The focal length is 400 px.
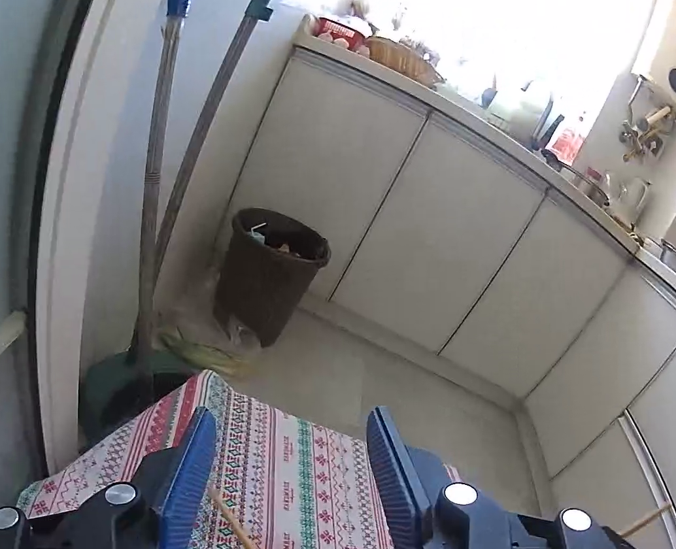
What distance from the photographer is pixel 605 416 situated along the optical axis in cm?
90.7

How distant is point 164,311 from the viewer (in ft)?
3.052

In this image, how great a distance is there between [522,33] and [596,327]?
1.222m

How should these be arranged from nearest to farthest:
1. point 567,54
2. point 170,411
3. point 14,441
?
1. point 14,441
2. point 170,411
3. point 567,54

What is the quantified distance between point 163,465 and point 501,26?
1.872 meters

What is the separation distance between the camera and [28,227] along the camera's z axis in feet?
0.677

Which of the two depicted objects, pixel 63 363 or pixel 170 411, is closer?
pixel 63 363

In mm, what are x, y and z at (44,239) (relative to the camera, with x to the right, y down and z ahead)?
(-194, -29, 218)

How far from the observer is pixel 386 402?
3.662ft

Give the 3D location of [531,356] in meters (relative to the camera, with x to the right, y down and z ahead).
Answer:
(0.674, 0.263, 1.256)

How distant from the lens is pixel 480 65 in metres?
1.442

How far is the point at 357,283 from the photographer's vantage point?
48.34 inches

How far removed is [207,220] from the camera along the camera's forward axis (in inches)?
40.16

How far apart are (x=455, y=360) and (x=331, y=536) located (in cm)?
99.4

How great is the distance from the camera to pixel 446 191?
1.083 m

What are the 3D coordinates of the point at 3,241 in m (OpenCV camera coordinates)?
(-0.215, -0.029, 0.195)

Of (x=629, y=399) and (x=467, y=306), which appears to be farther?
(x=467, y=306)

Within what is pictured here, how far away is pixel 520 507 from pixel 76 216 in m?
1.251

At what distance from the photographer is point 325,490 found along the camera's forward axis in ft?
1.475

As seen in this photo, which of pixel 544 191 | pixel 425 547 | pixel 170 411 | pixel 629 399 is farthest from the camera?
pixel 544 191

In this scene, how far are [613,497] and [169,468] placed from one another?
1.105m

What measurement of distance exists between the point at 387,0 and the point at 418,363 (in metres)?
1.442

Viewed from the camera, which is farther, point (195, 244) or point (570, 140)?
point (570, 140)
